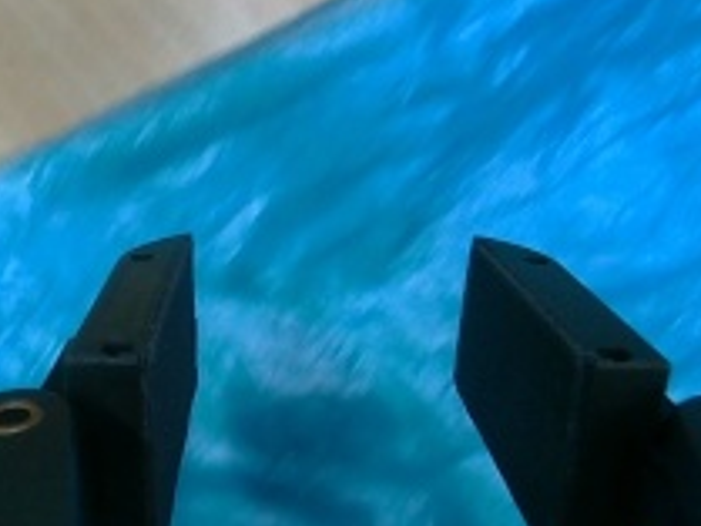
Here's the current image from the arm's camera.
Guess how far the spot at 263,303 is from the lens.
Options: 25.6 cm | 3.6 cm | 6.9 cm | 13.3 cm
13.3 cm
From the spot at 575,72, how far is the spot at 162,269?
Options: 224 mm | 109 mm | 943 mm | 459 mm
109 mm
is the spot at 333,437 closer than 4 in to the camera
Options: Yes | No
No
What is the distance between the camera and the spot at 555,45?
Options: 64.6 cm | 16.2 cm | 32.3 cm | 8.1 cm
16.2 cm
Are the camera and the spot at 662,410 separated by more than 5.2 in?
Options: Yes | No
No
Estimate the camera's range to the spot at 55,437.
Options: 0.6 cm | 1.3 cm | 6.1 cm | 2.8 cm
6.1 cm
